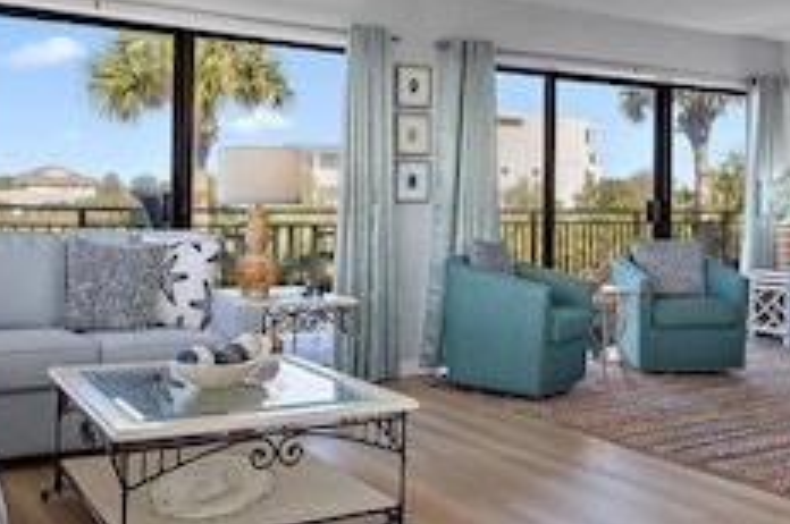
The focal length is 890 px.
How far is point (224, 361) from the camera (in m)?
2.773
